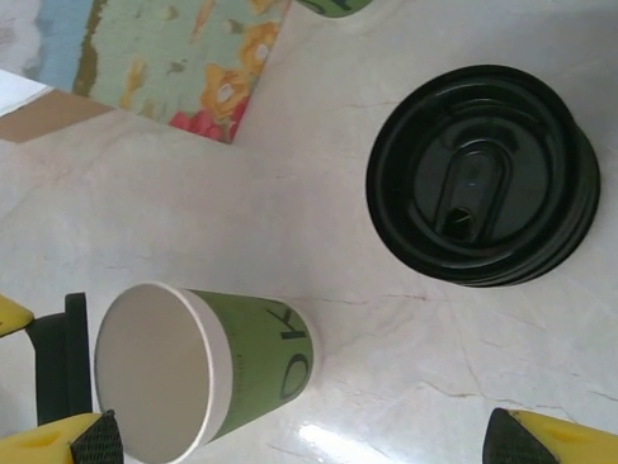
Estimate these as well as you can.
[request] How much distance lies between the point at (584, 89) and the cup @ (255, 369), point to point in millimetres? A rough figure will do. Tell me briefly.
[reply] Around 207 mm.
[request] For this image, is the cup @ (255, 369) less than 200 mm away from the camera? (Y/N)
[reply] N
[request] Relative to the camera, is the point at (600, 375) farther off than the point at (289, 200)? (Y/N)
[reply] N
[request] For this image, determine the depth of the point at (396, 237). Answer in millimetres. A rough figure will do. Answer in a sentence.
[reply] It's roughly 224 mm from the lens.
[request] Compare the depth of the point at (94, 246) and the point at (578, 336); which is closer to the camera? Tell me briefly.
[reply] Closer: the point at (578, 336)
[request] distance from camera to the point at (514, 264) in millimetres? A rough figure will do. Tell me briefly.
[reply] Approximately 194 mm.
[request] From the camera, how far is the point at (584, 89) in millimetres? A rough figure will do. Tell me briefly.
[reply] 241 mm or so.
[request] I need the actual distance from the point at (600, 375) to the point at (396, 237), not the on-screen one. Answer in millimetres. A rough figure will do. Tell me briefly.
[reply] Looks like 113 mm.
